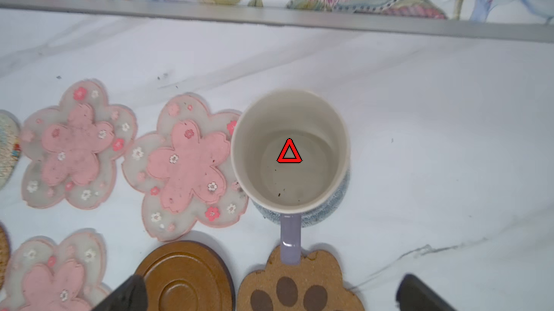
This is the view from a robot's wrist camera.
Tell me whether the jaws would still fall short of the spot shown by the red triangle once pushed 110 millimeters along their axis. yep
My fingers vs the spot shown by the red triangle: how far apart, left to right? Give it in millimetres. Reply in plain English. 24 millimeters to the right, roughly.
